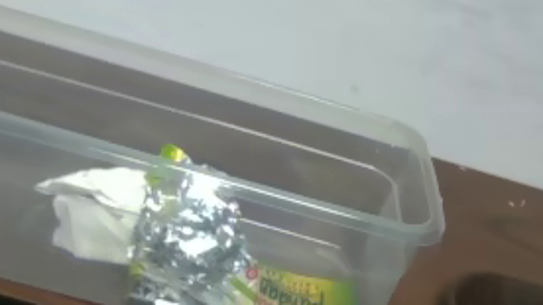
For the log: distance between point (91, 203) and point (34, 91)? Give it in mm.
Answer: About 142 mm
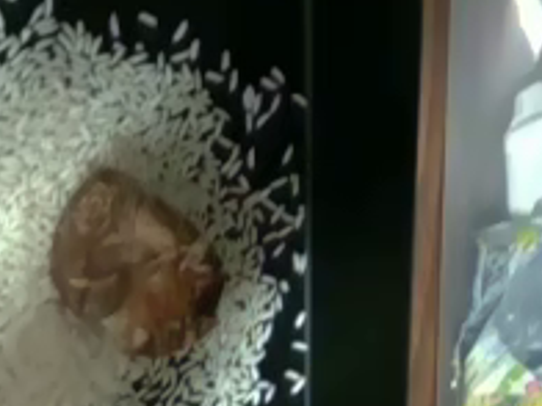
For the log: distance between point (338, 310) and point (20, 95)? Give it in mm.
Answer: About 136 mm
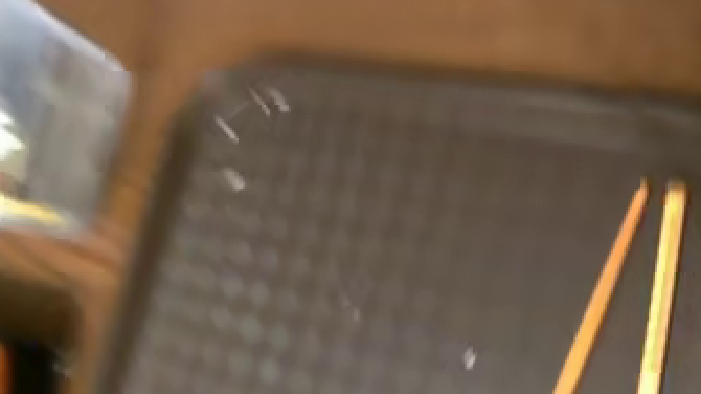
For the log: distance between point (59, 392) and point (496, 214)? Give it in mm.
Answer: About 270 mm
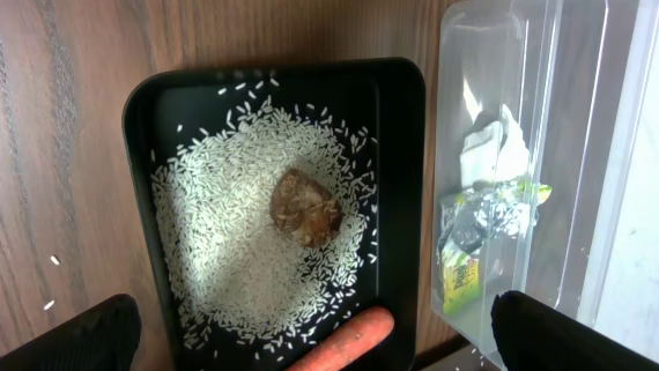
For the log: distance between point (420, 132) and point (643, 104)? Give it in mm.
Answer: About 388 mm
